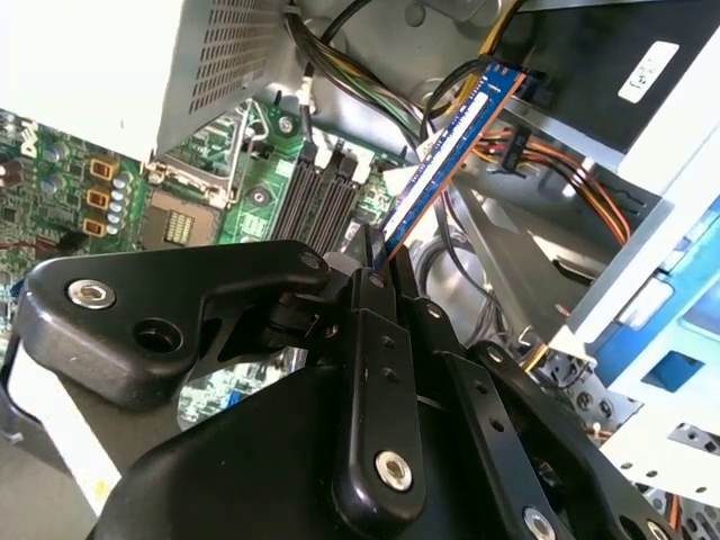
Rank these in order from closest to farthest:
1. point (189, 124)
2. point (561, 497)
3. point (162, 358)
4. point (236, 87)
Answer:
point (162, 358), point (561, 497), point (189, 124), point (236, 87)

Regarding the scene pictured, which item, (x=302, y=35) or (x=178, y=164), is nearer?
(x=302, y=35)

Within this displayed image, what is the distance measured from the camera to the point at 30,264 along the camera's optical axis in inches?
10.73

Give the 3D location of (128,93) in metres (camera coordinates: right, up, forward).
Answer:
(-0.045, 0.035, 0.087)

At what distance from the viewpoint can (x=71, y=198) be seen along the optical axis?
0.250 meters

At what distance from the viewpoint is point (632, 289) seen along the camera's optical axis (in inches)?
4.01

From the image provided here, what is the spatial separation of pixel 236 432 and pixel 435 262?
234 millimetres

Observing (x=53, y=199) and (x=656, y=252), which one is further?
(x=53, y=199)

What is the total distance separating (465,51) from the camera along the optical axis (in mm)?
222

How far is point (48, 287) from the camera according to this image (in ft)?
0.219

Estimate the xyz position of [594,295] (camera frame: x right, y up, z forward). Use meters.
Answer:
(0.057, -0.006, 0.108)

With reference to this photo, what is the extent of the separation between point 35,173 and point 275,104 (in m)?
0.140

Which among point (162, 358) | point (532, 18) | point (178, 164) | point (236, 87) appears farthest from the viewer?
point (178, 164)

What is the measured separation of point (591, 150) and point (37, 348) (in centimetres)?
12.2

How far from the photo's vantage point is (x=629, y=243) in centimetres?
10.3

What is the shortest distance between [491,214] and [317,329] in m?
0.134

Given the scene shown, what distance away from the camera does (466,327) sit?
0.311 m

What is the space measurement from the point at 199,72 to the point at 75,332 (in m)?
0.070

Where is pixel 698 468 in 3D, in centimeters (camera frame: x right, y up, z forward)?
(10.7, -6.3, 13.9)

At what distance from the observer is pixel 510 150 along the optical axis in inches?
8.35

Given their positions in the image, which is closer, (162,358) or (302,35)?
(162,358)

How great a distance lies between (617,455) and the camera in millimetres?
136

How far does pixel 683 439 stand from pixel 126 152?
172 mm
